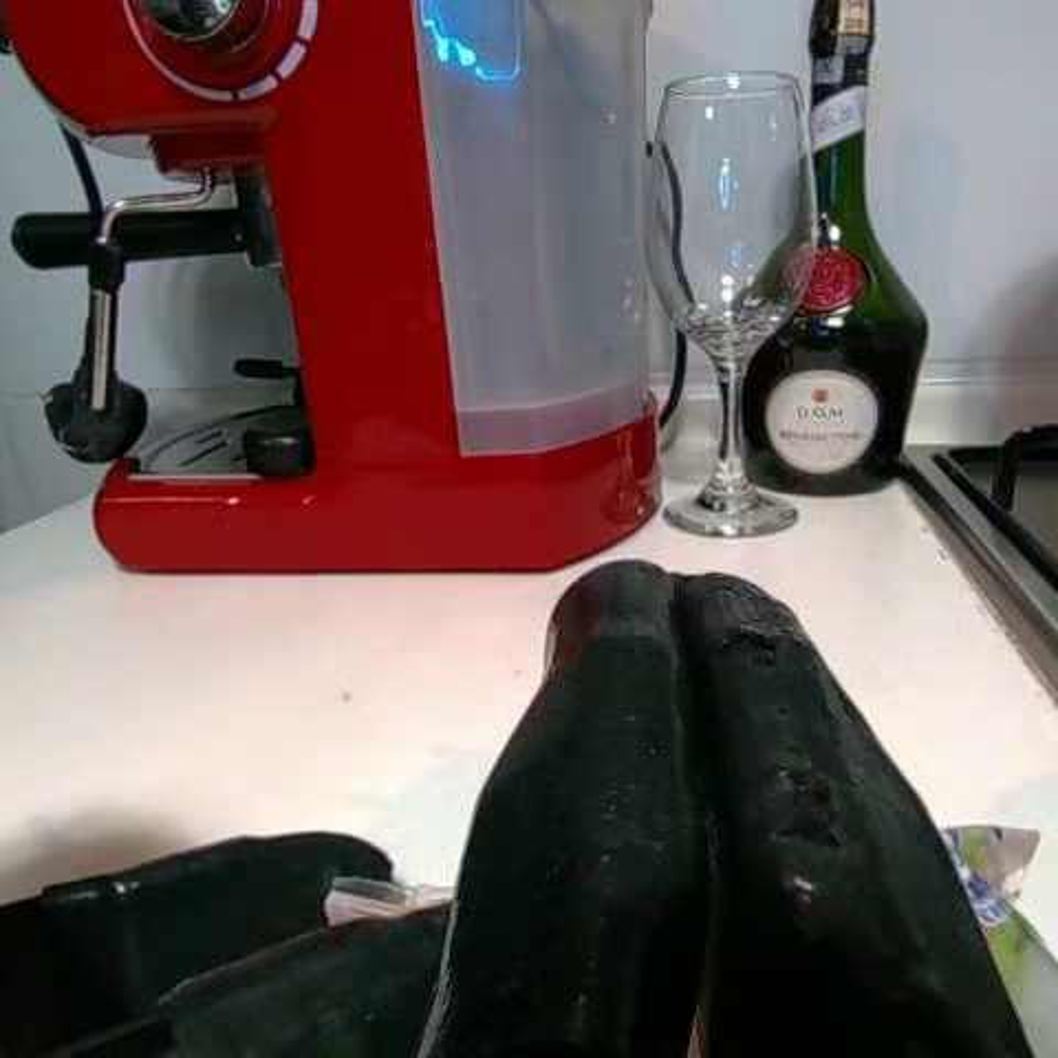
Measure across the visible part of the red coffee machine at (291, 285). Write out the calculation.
Real size ≈ 24.2 cm
Edge pixels: (91, 285), (644, 285)
Size in pixels = 644 - 91 = 553 px
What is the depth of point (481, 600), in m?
0.348
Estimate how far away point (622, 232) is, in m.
0.367
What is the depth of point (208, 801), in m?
0.224
